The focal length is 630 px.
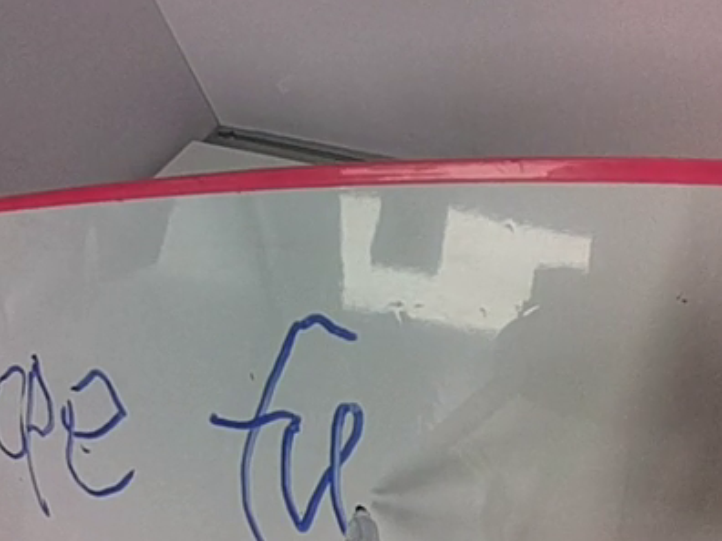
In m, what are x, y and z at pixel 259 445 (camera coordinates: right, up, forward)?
(-0.030, -0.052, 0.181)

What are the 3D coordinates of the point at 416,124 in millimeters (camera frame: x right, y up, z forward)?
(52, 137, 577)

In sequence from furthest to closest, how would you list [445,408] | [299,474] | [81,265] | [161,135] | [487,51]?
[161,135], [487,51], [81,265], [299,474], [445,408]

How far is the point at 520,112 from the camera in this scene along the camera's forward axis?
0.488 meters

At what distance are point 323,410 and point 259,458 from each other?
3.0 cm

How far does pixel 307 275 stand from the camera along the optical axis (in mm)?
164

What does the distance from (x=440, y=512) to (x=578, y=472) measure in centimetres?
4.0

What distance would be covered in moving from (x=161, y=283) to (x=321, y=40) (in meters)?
0.442

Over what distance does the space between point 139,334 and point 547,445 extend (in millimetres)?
128

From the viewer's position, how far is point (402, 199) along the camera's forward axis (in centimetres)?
15.0

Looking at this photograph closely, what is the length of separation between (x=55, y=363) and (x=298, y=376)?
10.6 centimetres

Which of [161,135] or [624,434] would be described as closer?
[624,434]

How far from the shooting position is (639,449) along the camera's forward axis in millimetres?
136

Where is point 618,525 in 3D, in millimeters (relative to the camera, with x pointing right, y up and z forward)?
(66, -64, 141)

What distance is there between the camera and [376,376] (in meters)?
0.161

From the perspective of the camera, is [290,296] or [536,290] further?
[290,296]

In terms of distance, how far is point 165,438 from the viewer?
19.7cm

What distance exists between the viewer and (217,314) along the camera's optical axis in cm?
17.7

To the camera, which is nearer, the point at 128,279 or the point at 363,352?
the point at 363,352

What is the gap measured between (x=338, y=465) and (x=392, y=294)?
0.053 meters

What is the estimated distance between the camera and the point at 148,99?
70.8cm

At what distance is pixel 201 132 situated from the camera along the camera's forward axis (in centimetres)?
78.4

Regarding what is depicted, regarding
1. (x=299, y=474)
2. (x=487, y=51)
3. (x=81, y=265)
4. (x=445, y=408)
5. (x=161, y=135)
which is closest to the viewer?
(x=445, y=408)
